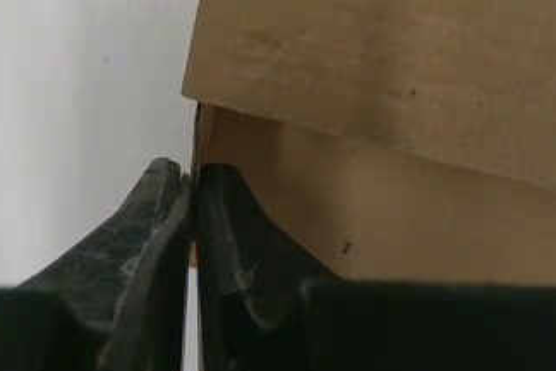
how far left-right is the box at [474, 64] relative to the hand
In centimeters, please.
right by 4.6 centimeters
